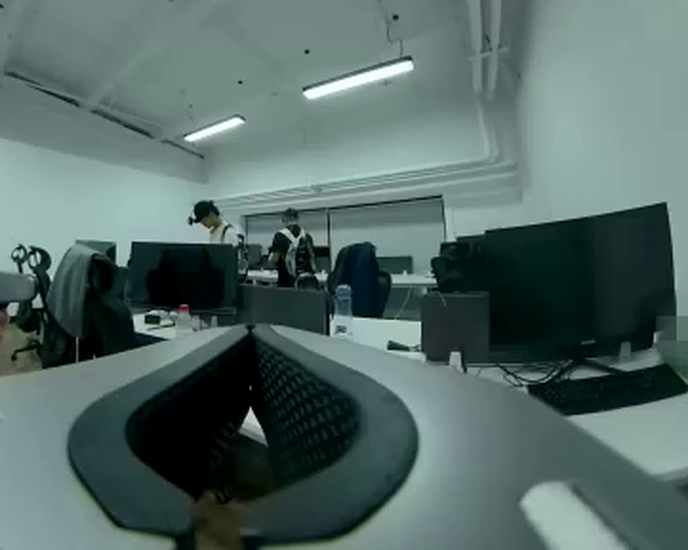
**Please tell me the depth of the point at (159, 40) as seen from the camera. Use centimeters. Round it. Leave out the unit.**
182

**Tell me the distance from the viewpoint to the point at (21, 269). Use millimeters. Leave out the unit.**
1550

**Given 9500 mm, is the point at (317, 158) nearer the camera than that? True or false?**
True.

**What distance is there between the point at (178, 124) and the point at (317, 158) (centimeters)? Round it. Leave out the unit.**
259

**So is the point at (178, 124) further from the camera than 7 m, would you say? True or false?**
False.

